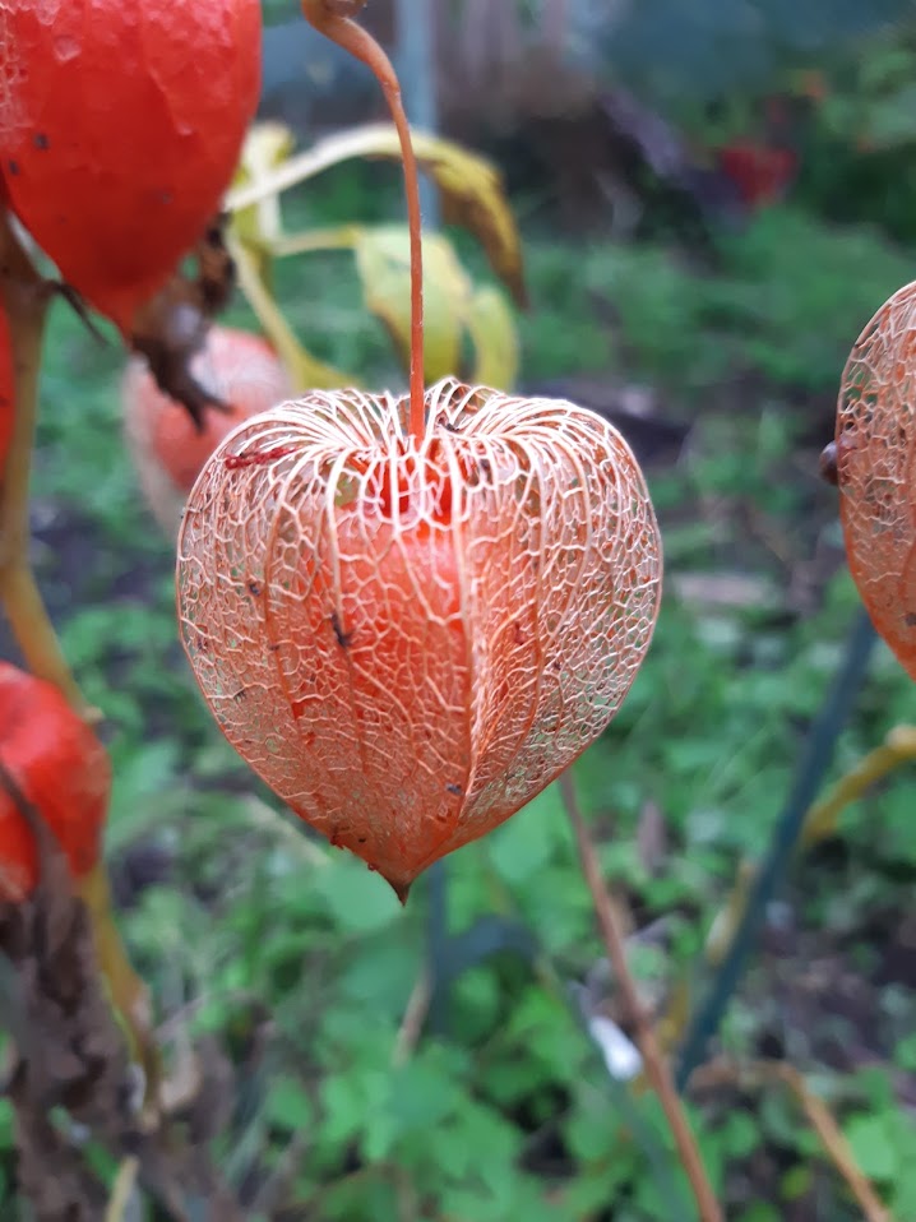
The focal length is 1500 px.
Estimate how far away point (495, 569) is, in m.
0.179
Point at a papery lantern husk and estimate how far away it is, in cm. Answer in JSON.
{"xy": [419, 606], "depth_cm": 17.5}
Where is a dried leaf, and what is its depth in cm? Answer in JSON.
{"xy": [397, 294], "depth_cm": 24.0}
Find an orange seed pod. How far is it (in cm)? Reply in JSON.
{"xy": [175, 427], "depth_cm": 28.7}
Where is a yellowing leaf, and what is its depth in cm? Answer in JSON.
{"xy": [443, 167], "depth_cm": 25.6}
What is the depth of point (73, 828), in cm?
21.9
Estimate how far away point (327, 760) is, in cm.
18.0
